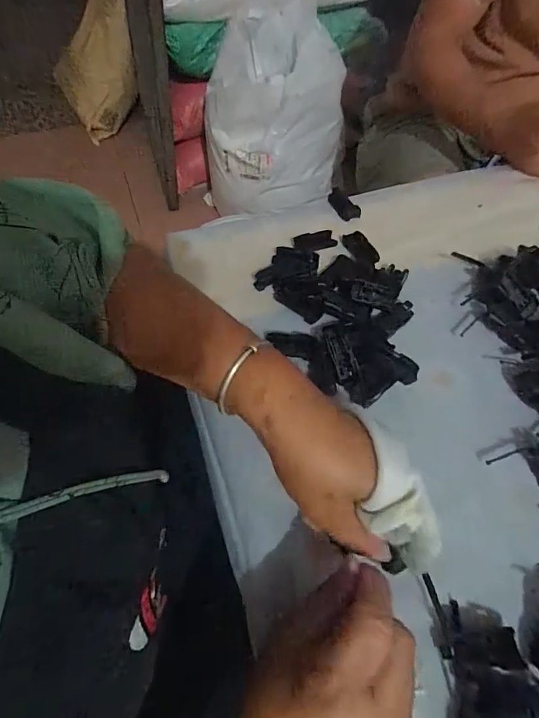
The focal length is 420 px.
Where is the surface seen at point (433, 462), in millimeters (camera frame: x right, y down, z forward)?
(127, 76, 369)

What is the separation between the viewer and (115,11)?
3.674 ft

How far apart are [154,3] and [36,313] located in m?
1.274

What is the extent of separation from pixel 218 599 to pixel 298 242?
34.7cm

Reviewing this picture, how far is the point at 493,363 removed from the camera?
0.418 meters

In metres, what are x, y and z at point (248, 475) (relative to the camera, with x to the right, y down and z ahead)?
(-0.019, 0.084, 0.342)

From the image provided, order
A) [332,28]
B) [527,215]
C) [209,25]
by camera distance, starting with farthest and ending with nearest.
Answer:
[332,28] > [209,25] > [527,215]

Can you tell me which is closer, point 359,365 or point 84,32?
point 359,365

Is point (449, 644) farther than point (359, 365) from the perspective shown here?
No

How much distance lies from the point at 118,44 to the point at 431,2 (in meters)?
1.040

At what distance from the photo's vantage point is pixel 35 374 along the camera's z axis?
20.5 centimetres

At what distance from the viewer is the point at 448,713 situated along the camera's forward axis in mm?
299

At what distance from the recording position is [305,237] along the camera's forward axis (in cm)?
46.0

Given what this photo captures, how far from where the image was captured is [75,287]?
10.06 inches

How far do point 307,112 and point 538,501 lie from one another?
87.4 cm

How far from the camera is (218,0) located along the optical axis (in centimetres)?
84.3

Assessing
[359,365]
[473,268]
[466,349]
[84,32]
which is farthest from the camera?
[84,32]

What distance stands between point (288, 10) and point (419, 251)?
84.0 cm

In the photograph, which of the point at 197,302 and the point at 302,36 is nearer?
the point at 197,302

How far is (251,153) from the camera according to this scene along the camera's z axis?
943 mm

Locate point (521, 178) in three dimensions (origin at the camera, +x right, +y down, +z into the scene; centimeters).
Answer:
(33.0, -24.4, 56.1)

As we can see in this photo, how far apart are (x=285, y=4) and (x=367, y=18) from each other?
247 millimetres

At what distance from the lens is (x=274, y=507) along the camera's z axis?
337mm
